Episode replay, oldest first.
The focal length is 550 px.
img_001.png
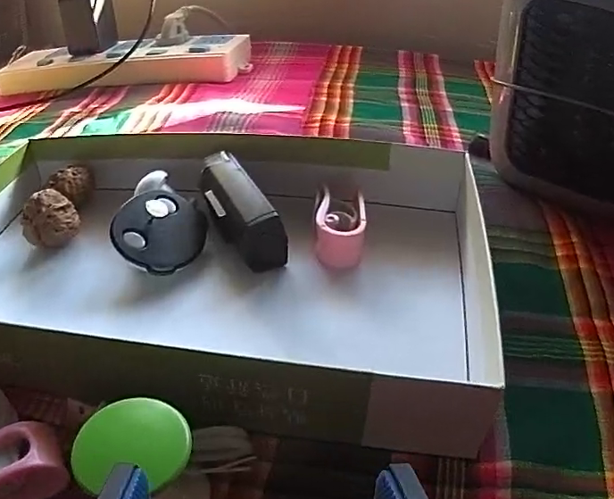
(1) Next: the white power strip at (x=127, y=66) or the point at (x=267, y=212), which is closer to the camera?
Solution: point at (x=267, y=212)
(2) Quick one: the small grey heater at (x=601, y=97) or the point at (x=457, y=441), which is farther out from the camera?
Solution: small grey heater at (x=601, y=97)
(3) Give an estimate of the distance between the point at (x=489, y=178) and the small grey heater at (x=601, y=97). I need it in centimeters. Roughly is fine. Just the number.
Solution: 9
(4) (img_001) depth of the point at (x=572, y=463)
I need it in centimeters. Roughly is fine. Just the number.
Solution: 16
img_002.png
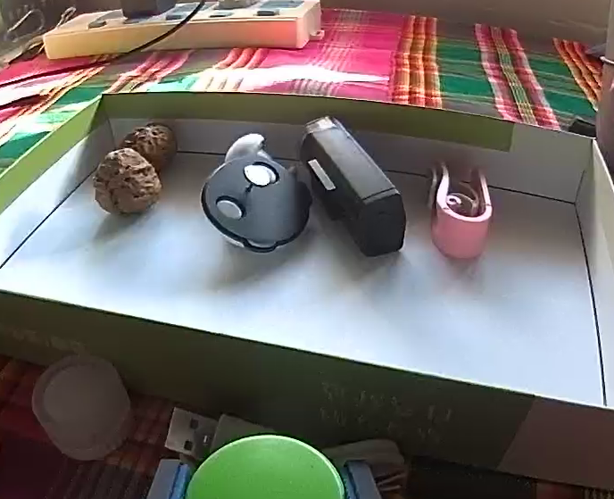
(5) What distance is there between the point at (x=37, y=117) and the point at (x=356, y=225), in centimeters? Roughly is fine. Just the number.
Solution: 27
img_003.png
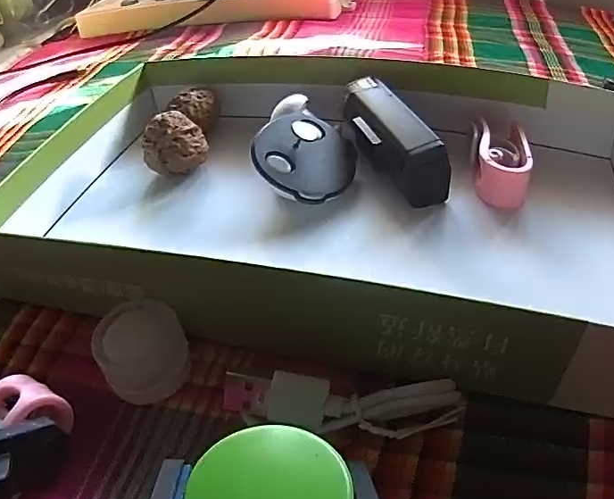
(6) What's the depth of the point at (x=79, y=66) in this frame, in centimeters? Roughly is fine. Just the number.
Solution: 40
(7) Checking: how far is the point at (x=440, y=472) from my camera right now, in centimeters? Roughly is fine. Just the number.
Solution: 13
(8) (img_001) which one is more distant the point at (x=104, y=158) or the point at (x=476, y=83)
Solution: point at (x=476, y=83)
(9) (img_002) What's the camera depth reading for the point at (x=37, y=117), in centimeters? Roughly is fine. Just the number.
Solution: 35
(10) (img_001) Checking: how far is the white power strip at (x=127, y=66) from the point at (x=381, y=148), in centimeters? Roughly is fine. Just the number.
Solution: 30
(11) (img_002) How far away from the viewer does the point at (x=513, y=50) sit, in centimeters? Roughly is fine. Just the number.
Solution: 43
